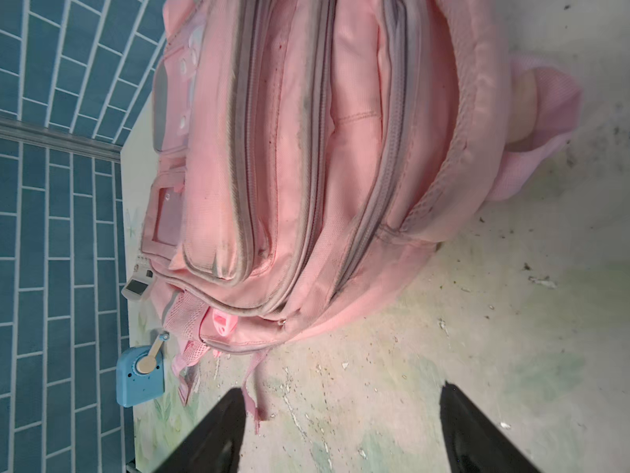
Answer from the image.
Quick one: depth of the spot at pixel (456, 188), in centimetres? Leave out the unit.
11.9
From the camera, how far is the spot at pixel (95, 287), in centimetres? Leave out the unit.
69.5
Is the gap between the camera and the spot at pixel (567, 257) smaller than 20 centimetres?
Yep.
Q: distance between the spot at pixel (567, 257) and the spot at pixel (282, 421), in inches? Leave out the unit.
10.8
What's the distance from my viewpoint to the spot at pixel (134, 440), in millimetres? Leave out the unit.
655
